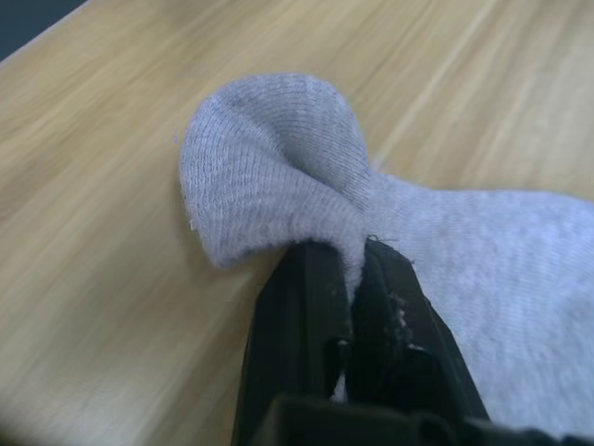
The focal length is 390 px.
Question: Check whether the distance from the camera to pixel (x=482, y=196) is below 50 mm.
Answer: no

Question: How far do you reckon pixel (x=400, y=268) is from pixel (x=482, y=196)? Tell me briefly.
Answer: Best guess: 48 mm.

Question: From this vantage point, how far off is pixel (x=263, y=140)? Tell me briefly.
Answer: Looks like 97 mm.

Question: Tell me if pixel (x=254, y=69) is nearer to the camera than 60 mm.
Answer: no

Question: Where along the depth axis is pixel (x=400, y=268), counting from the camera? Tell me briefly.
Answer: Somewhere near 75 mm.

